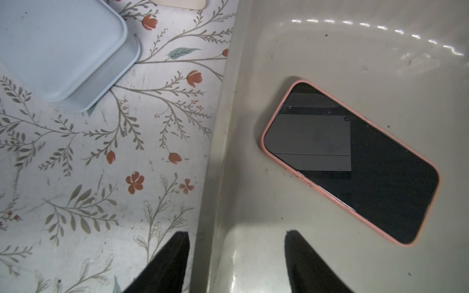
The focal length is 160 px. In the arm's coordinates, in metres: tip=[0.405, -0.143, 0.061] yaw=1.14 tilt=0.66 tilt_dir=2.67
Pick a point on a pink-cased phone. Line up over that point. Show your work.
Pink-cased phone: at (316, 187)
Going straight down, the gripper lands at: (232, 221)
Error right in the image: about 0.068 m
Error up in the image: about 0.026 m
Image right, in the arm's axes = (cos(yaw), sin(yaw)) = (cos(1.14), sin(1.14)) = (0.418, 0.909)
Image up, in the arm's axes = (-sin(yaw), cos(yaw)) = (-0.909, 0.418)
Move = error right * image right + error up * image up = 0.068 * (0.418, 0.909) + 0.026 * (-0.909, 0.418) = (0.005, 0.073) m
Target = tip + move = (0.405, -0.143) + (0.005, 0.073) = (0.410, -0.070) m
Length of the move = sqrt(0.005^2 + 0.073^2) = 0.073 m
Already lined up (within 0.02 m)? 0.073 >= 0.02, so no
